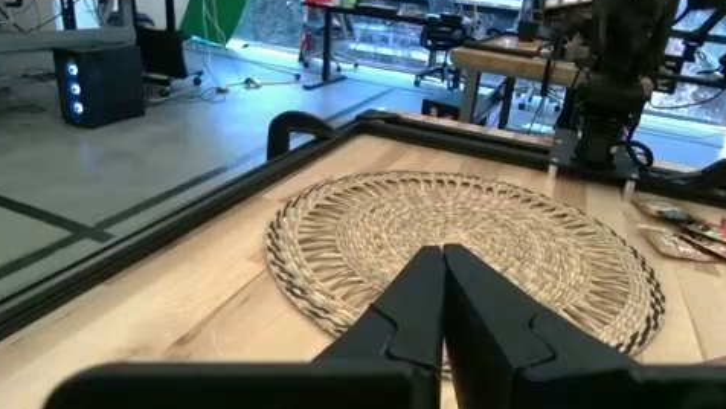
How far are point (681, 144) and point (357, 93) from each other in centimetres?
254.4

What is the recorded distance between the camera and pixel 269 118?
12.015ft

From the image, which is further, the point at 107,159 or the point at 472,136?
the point at 107,159

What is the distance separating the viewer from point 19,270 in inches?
71.63

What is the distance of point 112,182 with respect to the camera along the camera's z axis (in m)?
2.517

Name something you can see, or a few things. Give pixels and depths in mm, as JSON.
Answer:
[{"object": "mat", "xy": [465, 232], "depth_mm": 508}]

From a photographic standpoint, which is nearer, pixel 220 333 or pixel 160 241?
pixel 220 333

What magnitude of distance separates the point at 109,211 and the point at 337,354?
2.456 metres

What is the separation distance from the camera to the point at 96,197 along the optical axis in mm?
2369

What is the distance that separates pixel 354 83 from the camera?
14.994 ft

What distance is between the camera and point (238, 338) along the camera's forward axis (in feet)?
1.158

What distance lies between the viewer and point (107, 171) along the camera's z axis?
2.625 meters

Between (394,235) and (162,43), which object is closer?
(394,235)

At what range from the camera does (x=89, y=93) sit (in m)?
3.127

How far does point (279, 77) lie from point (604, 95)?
167.83 inches

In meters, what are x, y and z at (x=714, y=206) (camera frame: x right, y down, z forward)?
(0.478, 0.004, 0.634)

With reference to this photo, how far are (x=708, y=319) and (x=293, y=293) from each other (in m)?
0.348

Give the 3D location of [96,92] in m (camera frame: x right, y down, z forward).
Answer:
(-1.657, -0.704, 3.173)
